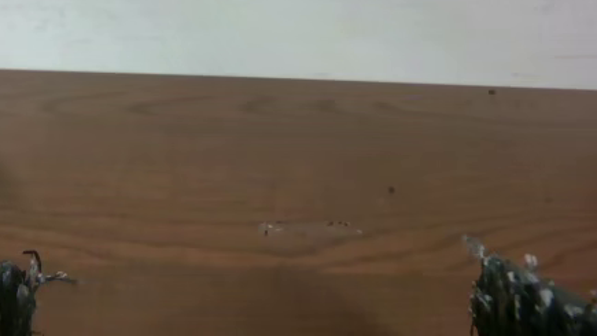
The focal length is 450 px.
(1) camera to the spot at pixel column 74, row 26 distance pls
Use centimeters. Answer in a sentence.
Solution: Seen from the camera, the spot at pixel column 74, row 26 lies at a depth of 54.5 centimeters.
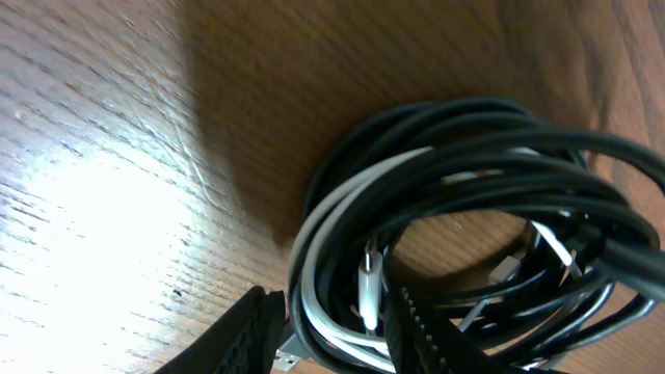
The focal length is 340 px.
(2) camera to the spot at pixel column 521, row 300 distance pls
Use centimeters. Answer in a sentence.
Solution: Seen from the camera, the spot at pixel column 521, row 300 lies at a depth of 12.6 centimeters.
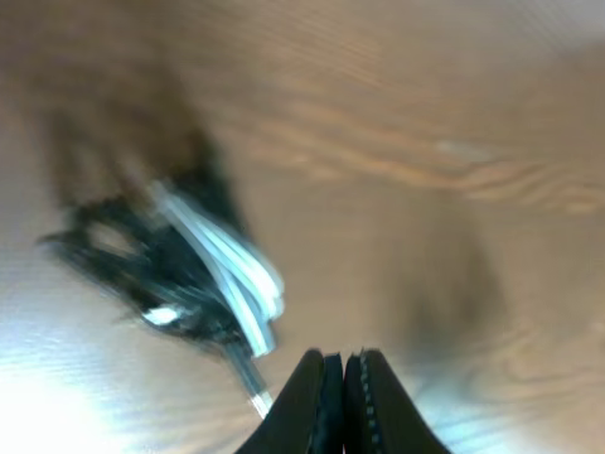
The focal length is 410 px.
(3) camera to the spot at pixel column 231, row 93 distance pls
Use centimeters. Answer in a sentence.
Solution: Seen from the camera, the spot at pixel column 231, row 93 lies at a depth of 26.6 centimeters.
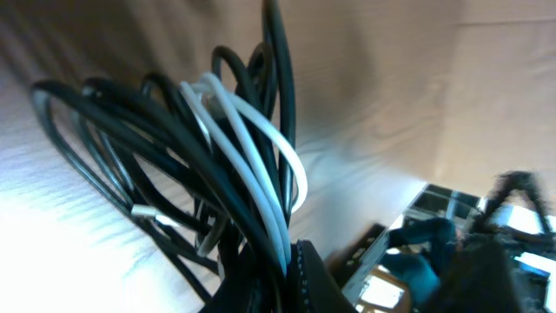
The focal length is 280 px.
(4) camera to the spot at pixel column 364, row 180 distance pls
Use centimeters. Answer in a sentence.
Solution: Seen from the camera, the spot at pixel column 364, row 180 lies at a depth of 43.3 centimeters.
